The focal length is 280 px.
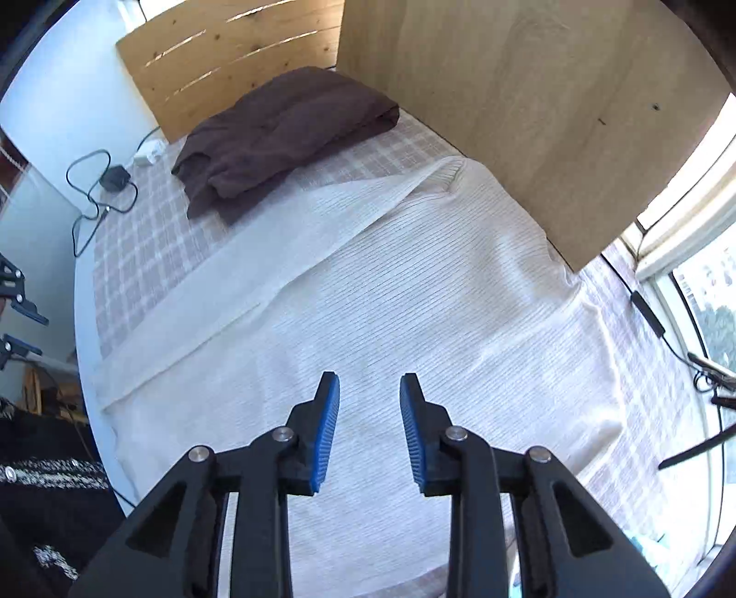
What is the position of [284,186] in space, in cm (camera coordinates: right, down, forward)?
(-10.3, -15.1, 32.1)

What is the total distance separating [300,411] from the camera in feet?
0.310

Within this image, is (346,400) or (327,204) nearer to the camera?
(346,400)

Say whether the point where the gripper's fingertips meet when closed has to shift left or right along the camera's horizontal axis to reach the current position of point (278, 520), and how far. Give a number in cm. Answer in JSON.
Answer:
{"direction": "left", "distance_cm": 2.1}

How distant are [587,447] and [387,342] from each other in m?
0.251

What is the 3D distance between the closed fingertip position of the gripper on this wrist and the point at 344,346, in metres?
0.115

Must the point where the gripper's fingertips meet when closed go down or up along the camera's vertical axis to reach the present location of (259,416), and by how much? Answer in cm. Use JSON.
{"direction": "down", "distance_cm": 5.7}

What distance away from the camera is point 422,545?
7.50 inches

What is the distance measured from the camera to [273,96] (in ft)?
1.111

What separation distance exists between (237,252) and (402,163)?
0.229 m

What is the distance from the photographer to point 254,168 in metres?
0.278

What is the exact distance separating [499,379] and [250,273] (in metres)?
0.271

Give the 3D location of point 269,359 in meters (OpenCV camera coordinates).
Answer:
(-0.090, 0.047, 0.249)

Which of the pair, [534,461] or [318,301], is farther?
[318,301]

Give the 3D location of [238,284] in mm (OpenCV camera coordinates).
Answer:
(-138, -26, 282)

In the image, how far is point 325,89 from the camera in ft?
1.064

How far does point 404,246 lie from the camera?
11.26 inches

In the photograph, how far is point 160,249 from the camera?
308 mm

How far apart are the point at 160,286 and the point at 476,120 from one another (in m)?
0.430

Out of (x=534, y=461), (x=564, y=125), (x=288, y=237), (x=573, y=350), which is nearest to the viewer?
(x=534, y=461)

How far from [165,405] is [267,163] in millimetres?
296

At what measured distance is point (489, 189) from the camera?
0.970 ft

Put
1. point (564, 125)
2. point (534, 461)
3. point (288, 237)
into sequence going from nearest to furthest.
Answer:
point (534, 461)
point (564, 125)
point (288, 237)

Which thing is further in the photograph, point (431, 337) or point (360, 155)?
point (360, 155)

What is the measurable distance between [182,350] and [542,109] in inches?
17.61

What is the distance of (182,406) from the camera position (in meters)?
0.242

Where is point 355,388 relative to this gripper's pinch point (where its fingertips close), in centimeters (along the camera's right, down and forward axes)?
(-1.1, 3.1, 10.1)
